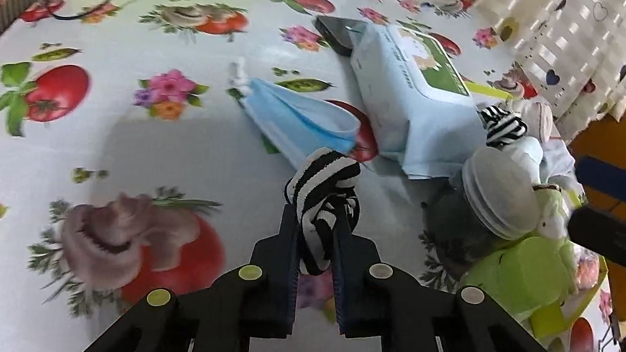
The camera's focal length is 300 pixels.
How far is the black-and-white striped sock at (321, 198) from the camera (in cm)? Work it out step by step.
True size ≈ 5.0 cm
Edges: (320, 273), (323, 148)
Size in the image = √((323 - 320)² + (273 - 148)²) = 125 px
Distance from the camera = focal length · true size / size in the image = 300 · 5.0 / 125 = 12.0 cm
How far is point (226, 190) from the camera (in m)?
0.176
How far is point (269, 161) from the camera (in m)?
0.201
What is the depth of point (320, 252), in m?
0.101
